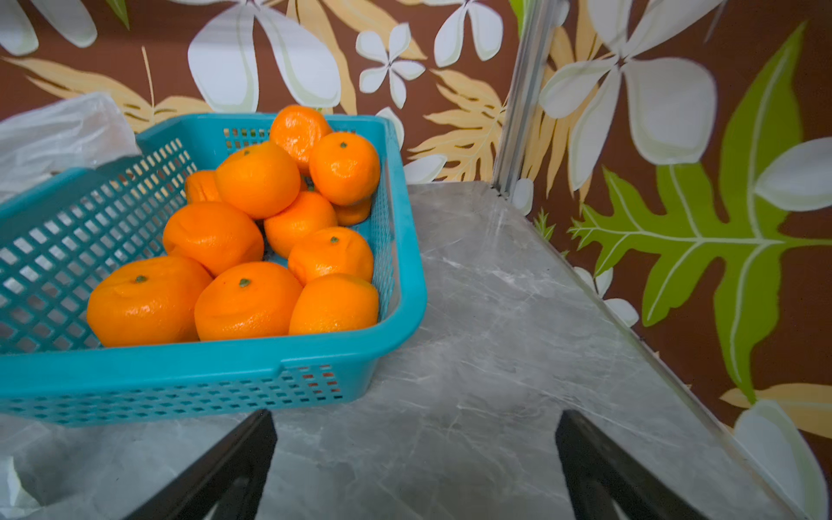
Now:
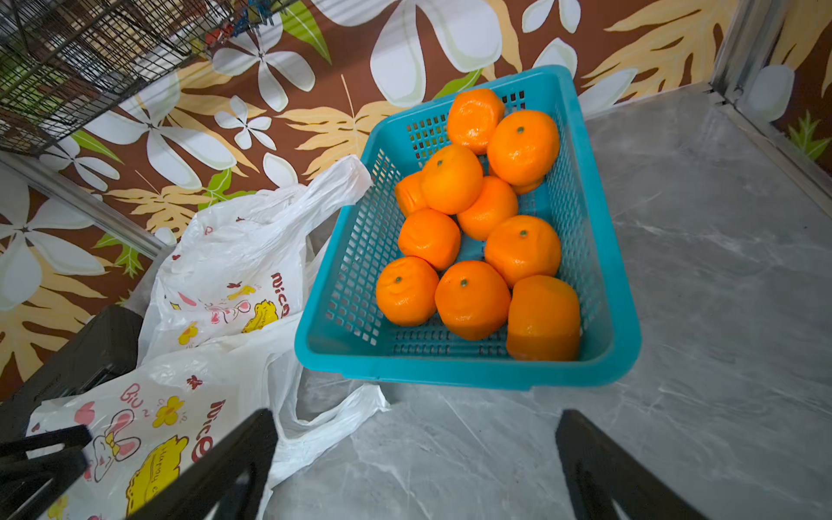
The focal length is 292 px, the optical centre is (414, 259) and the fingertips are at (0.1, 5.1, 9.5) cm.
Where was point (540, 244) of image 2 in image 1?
[350, 252]
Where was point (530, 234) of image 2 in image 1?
[341, 241]
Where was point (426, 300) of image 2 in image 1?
[181, 311]
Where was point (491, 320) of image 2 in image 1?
[273, 331]
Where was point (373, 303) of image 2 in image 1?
[81, 318]
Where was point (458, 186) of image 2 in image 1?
[264, 181]
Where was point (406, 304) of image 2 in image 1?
[141, 315]
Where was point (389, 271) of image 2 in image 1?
[130, 269]
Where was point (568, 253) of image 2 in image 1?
[379, 268]
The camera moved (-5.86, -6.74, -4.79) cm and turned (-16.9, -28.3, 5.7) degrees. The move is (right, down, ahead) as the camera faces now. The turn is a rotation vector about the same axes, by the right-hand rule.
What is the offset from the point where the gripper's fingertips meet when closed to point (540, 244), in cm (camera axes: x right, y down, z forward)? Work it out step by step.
In image 1: (350, 252)
Lens distortion: small
With the camera's turn undone = (350, 252) rotated by (16.9, 28.3, -5.7) degrees = (494, 159)
Parallax in y = 159 - 244 = -85 px
Pixels from centre = 159 - 259 = -100 px
Depth = (focal length · move down - pixels from centre · move ahead) / parallax = (292 · (-6.74) - (-100) · (-4.79)) / (-85) = (-1968.08 - 479) / (-85) = -2447.08 / (-85) = 28.8 cm
Right of the camera = (x - centre x) · depth / focal length = (540 - 414) · 28.8 / 292 = 12.4 cm
Down from the camera = (y - centre y) · depth / focal length = (244 - 259) · 28.8 / 292 = -1.5 cm
From the fingertips = (right, down, depth) - fingertips = (12.4, -1.5, 28.8) - (0.1, 5.1, 9.5) = (12.3, -6.6, 19.3) cm
Between the fingers? no
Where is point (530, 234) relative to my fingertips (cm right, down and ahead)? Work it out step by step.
In image 1: (341, 241)
Lens distortion: small
With the camera's turn undone = (341, 241) rotated by (16.9, 28.3, -5.7) degrees = (483, 149)
Parallax in y = 149 - 234 = -85 px
Pixels from centre = 149 - 259 = -110 px
Depth = (focal length · move down - pixels from centre · move ahead) / parallax = (292 · (-6.74) - (-110) · (-4.79)) / (-85) = (-1968.08 - 526.9) / (-85) = -2494.98 / (-85) = 29.4 cm
Right of the camera = (x - centre x) · depth / focal length = (530 - 414) · 29.4 / 292 = 11.7 cm
Down from the camera = (y - centre y) · depth / focal length = (234 - 259) · 29.4 / 292 = -2.5 cm
From the fingertips = (right, down, depth) - fingertips = (11.7, -2.5, 29.4) - (0.1, 5.1, 9.5) = (11.6, -7.6, 19.9) cm
Between the fingers? no
